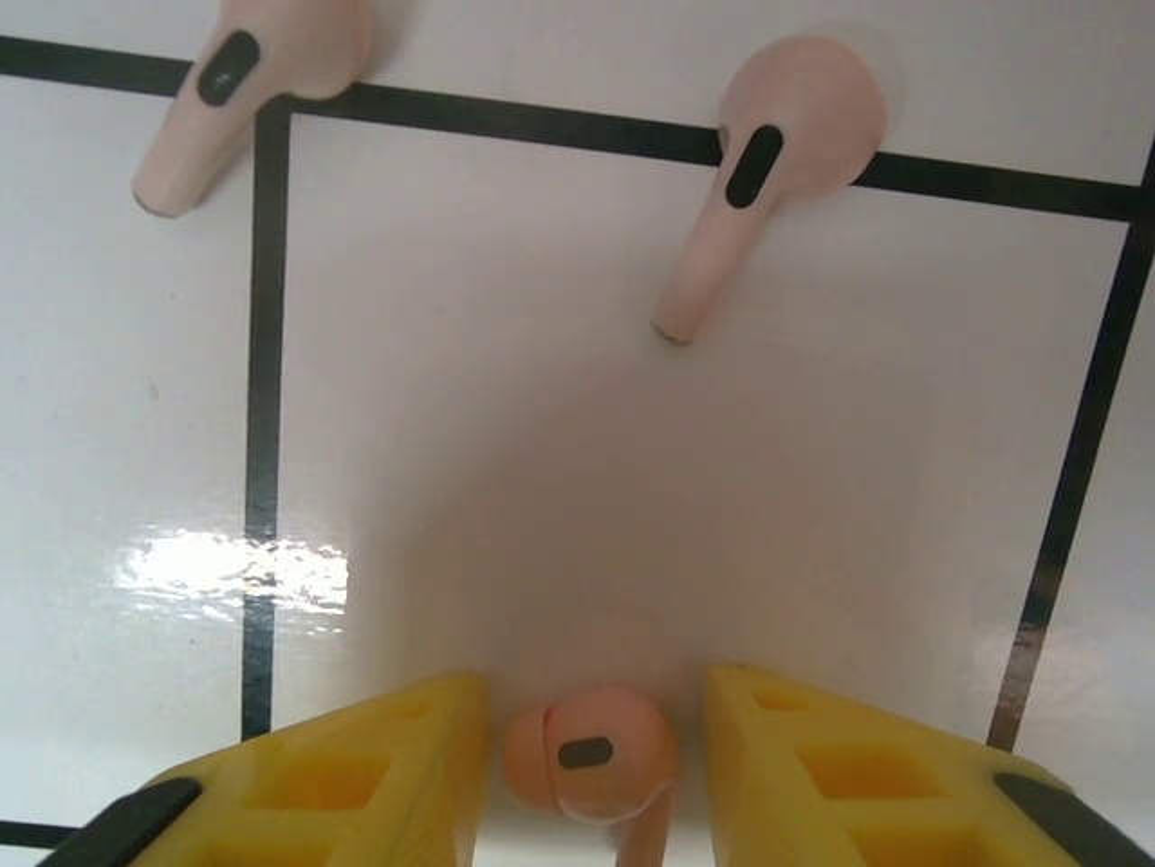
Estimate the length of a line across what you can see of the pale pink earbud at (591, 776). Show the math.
Physical size ≈ 2.0 cm
Opposite edges: (506, 776), (675, 776)
Size in the image = 675 − 506 = 169 px
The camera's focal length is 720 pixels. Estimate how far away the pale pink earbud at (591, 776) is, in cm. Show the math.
Depth = focal length × physical size ÷ size in the image = 720 × 2.0 ÷ 169 = 8.5 cm
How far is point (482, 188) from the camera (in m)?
0.080
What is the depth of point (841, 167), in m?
0.074
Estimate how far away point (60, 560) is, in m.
0.089
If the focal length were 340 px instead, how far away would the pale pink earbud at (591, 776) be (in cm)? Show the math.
Depth = focal length × physical size ÷ size in the image = 340 × 2.0 ÷ 169 = 4.0 cm
